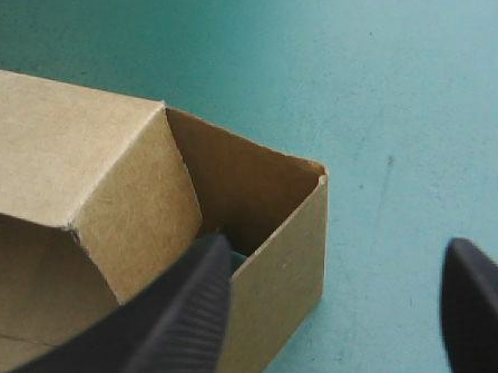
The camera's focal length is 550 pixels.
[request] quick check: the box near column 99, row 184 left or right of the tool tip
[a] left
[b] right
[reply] a
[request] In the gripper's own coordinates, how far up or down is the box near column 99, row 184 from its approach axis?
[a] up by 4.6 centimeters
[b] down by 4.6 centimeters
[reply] b
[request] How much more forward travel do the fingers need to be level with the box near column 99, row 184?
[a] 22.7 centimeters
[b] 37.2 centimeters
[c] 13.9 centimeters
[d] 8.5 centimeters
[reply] c
